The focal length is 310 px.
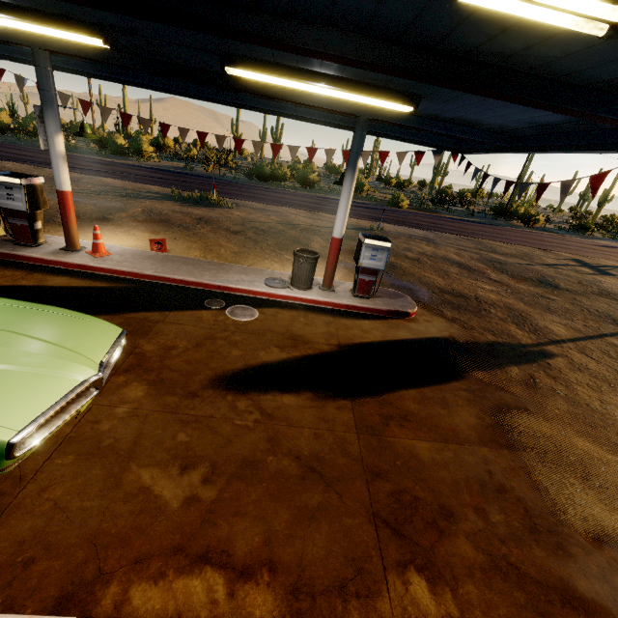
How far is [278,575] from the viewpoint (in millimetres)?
2625

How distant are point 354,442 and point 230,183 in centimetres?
2228

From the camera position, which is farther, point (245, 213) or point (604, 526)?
point (245, 213)

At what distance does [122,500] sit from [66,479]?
61cm

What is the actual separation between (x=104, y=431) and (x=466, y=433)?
4802 mm

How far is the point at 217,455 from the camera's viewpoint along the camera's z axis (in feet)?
11.6

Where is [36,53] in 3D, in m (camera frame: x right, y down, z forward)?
(-5.09, -4.76, 5.76)

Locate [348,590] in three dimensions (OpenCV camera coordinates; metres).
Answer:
(0.33, 2.39, 2.62)

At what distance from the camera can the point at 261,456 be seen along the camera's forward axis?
3611 millimetres

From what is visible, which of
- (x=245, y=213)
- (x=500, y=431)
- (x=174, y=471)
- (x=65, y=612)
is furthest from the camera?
(x=245, y=213)

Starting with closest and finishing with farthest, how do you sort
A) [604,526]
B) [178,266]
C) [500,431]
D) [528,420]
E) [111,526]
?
[111,526] → [604,526] → [500,431] → [528,420] → [178,266]

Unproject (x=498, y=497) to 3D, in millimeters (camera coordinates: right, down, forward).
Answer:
(2262, 2250, 3684)

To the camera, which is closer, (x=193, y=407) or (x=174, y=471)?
(x=174, y=471)

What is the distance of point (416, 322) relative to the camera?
7.71 m

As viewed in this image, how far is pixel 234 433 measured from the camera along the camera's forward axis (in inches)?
151

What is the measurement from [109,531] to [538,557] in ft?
13.6

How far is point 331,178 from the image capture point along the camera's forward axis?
139 ft

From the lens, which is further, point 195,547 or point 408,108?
point 408,108

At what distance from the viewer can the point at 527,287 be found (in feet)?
38.8

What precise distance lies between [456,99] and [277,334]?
4793mm

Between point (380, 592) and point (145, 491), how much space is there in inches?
93.2

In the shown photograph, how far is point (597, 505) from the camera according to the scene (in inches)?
152

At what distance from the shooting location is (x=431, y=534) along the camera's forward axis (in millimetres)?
3152
